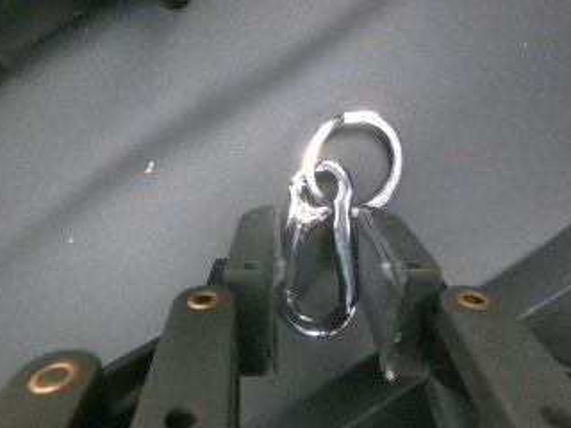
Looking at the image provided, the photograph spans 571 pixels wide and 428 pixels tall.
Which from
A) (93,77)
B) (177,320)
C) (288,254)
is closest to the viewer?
(177,320)

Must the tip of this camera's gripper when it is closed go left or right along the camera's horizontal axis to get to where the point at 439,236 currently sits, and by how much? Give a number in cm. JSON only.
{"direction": "right", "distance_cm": 4.0}

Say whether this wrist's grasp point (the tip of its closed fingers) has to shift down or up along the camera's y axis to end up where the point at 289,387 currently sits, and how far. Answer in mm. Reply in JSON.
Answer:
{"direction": "down", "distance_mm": 47}

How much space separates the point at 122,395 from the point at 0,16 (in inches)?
4.21

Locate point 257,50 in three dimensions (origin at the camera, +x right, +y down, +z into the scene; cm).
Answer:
(-0.8, -4.9, 11.7)

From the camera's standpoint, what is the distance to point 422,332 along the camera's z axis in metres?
0.08

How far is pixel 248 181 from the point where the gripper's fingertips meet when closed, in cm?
2.7

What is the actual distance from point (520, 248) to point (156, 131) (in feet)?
0.39

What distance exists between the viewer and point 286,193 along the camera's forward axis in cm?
10.1

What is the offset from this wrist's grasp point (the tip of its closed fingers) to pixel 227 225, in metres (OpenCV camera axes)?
(-0.026, -0.004, 0.005)

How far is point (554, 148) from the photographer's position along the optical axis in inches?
4.72

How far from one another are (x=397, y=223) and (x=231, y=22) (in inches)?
3.07

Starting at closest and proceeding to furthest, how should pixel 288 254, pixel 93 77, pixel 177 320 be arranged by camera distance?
pixel 177 320, pixel 288 254, pixel 93 77

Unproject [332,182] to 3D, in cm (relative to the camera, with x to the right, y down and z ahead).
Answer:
(1.2, -0.8, 10.0)

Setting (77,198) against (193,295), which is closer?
(193,295)

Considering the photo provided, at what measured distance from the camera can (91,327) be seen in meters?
0.12

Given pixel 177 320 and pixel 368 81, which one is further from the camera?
pixel 368 81

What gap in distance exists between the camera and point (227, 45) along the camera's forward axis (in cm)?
11.7

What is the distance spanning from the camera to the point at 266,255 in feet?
0.26

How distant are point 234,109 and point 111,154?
0.04 m

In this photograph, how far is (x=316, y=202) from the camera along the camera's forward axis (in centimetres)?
9.8

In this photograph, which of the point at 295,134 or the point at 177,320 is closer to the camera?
the point at 177,320

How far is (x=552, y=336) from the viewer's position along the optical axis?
122mm

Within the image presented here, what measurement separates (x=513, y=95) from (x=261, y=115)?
0.08 metres

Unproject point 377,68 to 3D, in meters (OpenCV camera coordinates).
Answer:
(0.028, -0.044, 0.118)

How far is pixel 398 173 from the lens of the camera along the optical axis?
0.12 metres

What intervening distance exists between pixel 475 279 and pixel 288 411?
0.07 metres
